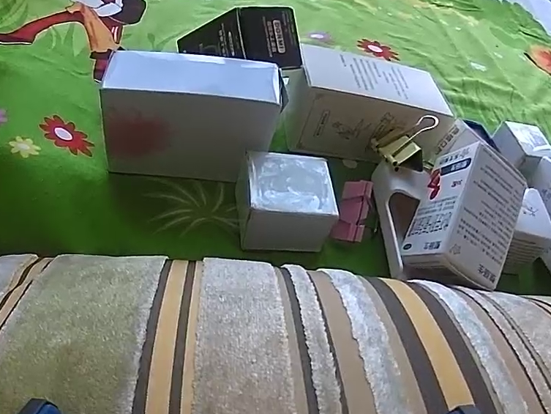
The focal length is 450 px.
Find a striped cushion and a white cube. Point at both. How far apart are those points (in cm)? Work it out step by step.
Striped cushion: pixel (260, 390), depth ≈ 11.8 cm
White cube: pixel (285, 200), depth ≈ 21.1 cm
Gap across the image ≈ 6.7 cm
Depth gap = 21.1 − 11.8 = 9.3 cm
Straight-line distance = √(gap across the image² + depth gap²) = √(6.7² + 9.3²) = 11.5 cm
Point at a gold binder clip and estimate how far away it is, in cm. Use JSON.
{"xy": [406, 138], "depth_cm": 25.3}
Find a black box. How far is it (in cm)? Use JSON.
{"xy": [245, 35], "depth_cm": 21.8}
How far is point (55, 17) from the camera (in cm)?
29.8
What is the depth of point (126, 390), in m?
0.115
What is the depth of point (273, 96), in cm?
20.6
